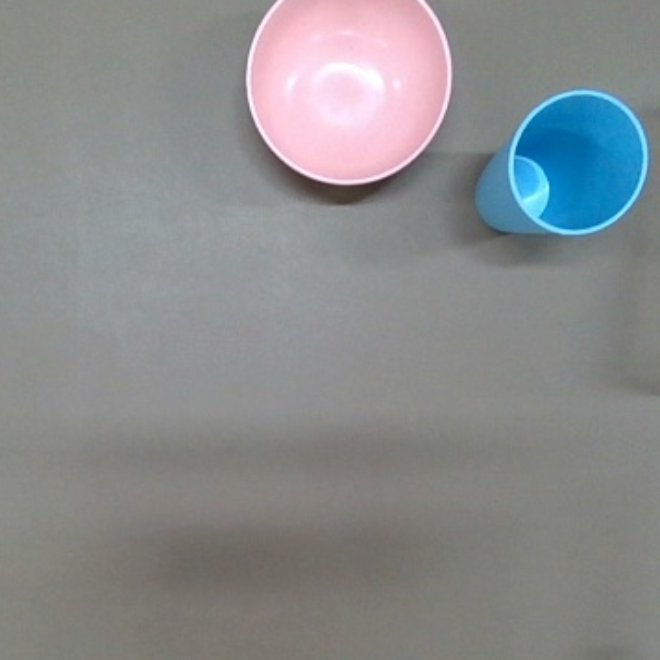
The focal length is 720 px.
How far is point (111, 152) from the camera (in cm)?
52.7
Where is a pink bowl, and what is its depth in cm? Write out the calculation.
Position in the image: (350, 56)
Opposite edges: (246, 83), (450, 83)
Size in the image = 450 − 246 = 204 px
Real size ≈ 13.5 cm
Distance from the camera = focal length × real size ÷ size in the image = 720 × 13.5 ÷ 204 = 47.6 cm
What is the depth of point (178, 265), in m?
0.538
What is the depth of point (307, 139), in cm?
50.8
